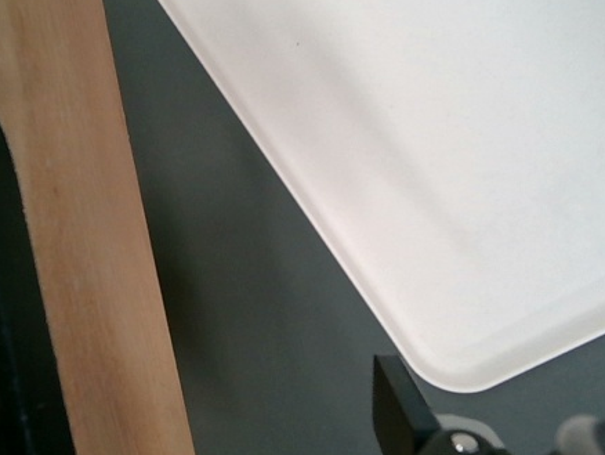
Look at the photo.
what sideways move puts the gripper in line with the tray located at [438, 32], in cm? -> Maybe 12.8 cm right.
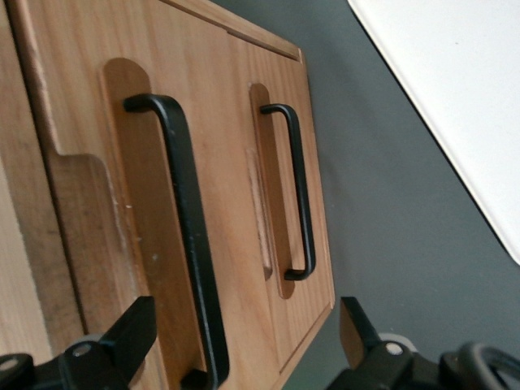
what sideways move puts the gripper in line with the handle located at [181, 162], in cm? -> Maybe 3.0 cm left.
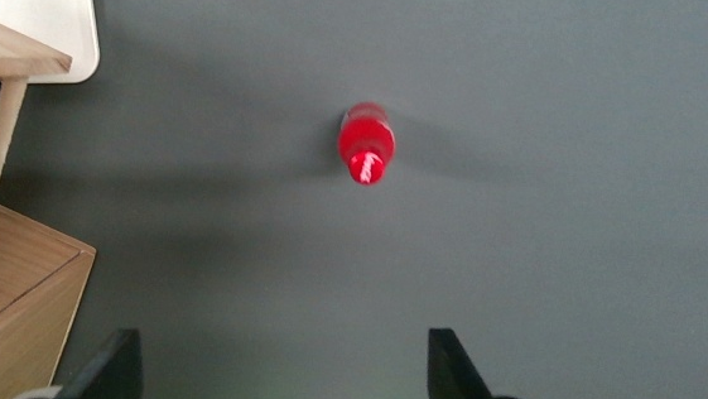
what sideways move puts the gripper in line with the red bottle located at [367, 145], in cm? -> Maybe 5.5 cm right.
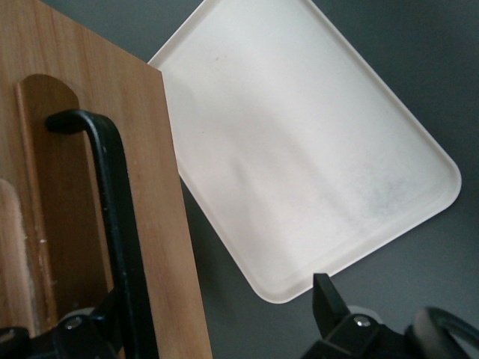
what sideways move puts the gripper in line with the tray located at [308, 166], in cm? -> Maybe 8.9 cm right.
